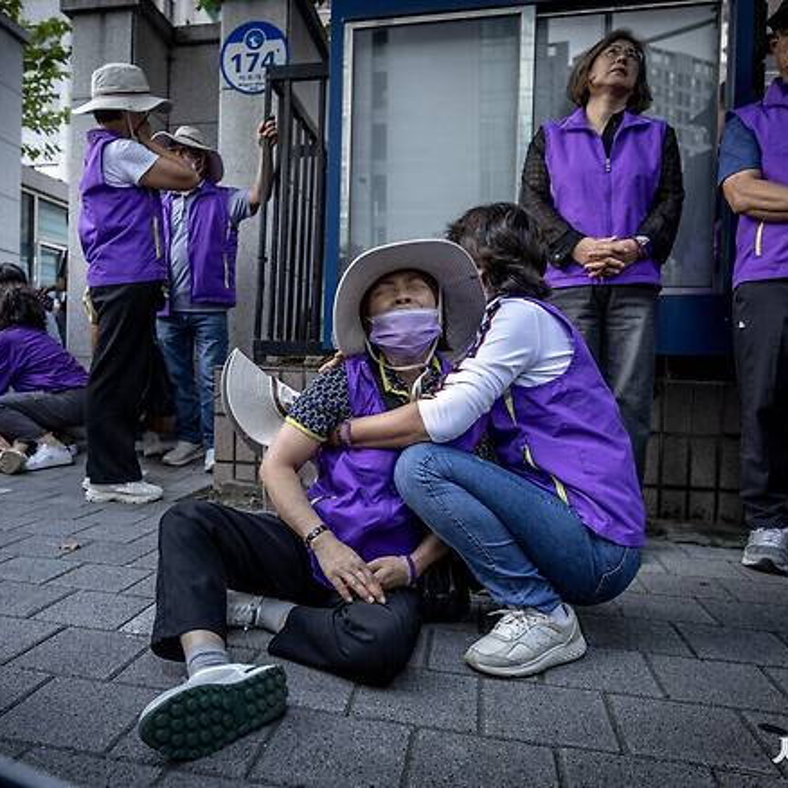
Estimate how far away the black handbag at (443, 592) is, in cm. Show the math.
Edges: (446, 553), (446, 622)
Real size: about 21.9 cm
Size in pixels = 622 - 553 = 69 px
Focal length: about 720 px
Distance = focal length * real size / size in pixels = 720 * 21.9 / 69 = 228.5 cm
